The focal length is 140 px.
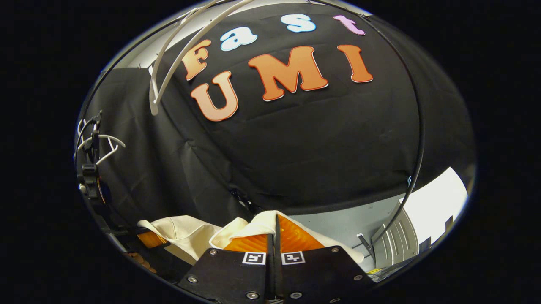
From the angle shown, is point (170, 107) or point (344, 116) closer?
point (344, 116)

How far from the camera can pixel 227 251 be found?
6.4 cm

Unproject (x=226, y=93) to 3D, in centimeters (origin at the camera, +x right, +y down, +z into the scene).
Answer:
(-27.6, -43.4, 71.0)

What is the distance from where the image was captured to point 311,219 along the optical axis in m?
1.068

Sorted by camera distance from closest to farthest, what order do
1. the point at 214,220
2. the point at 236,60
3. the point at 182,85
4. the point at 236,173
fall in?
1. the point at 236,60
2. the point at 182,85
3. the point at 214,220
4. the point at 236,173

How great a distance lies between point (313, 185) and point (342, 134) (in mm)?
479

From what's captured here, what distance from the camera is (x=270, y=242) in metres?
0.085

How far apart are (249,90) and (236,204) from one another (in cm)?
104.1

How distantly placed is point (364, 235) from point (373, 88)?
1223 millimetres

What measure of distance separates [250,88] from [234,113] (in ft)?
0.687

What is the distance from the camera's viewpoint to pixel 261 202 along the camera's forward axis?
4.040 ft

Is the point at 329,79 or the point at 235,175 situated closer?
the point at 329,79

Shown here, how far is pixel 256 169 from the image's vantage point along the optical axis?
1.014m

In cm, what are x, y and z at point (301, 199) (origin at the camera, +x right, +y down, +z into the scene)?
(25.7, 42.6, 107.8)

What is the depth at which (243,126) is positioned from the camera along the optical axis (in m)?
0.826

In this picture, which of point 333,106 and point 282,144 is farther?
point 282,144

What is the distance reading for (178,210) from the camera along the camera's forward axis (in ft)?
2.203

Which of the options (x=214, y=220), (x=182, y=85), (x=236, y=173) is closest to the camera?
(x=182, y=85)

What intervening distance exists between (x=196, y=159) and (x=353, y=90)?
1.225 m

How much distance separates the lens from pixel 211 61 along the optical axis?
599 mm

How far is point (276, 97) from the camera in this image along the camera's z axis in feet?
2.261

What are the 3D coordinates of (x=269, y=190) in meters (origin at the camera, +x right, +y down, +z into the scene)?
(-0.019, 0.343, 1.115)

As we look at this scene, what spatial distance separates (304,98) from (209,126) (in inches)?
27.50
